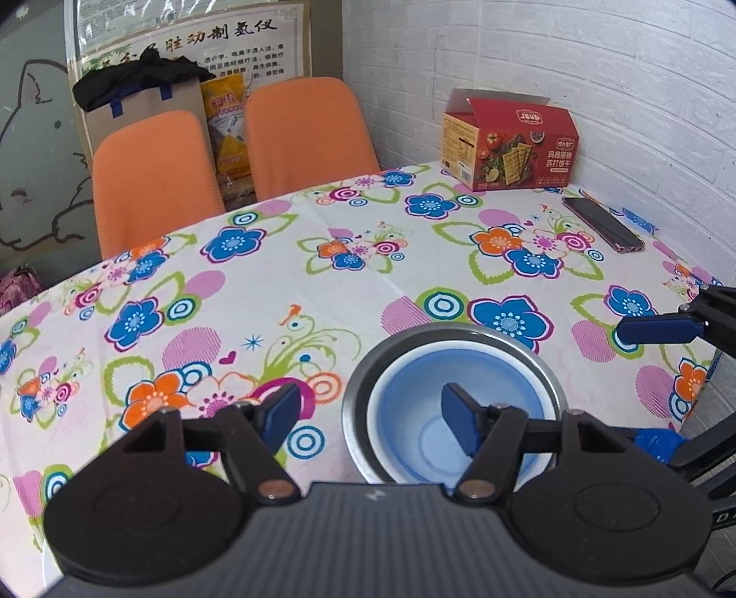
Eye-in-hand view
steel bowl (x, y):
x=364, y=382
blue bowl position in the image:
x=414, y=414
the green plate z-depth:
Not visible.
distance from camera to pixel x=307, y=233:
42.7 cm.
